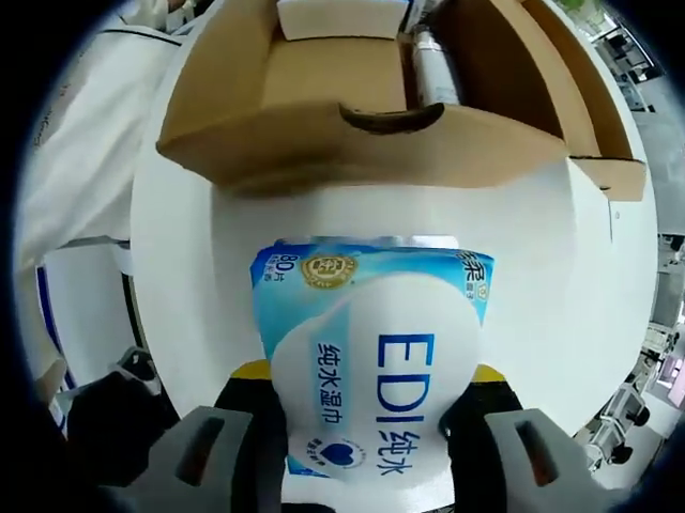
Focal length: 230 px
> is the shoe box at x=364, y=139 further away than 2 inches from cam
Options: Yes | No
Yes
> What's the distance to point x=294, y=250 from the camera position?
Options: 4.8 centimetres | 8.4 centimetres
8.4 centimetres
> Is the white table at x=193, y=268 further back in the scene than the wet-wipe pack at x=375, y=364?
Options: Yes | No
Yes
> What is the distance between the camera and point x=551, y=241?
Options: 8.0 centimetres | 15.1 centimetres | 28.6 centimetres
15.1 centimetres
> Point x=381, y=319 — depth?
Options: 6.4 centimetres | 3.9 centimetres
6.4 centimetres
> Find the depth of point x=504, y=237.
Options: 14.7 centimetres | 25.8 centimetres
14.7 centimetres
